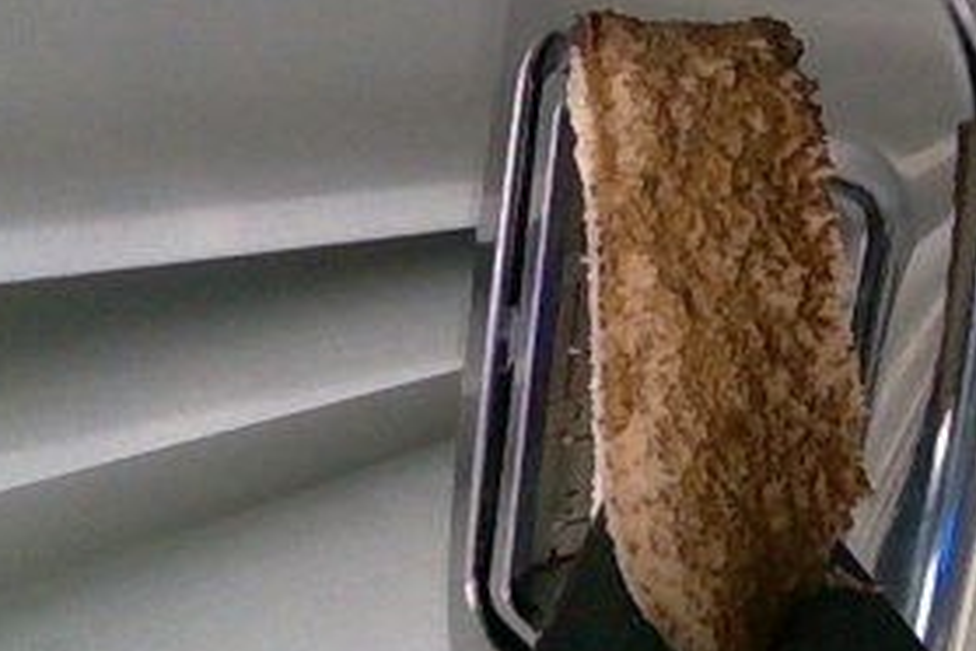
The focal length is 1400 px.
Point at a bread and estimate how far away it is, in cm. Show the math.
Pixel: (725, 376)
Edges: (599, 492), (860, 472)
Apparent size = sqrt((860 - 599)**2 + (492 - 472)**2) = 262 px
Physical size ~ 1.6 cm
Depth = focal length * physical size / apparent size = 1400 * 1.6 / 262 = 8.5 cm
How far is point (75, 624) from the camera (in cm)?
39.4
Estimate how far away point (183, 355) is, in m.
0.396
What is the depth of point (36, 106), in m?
0.371
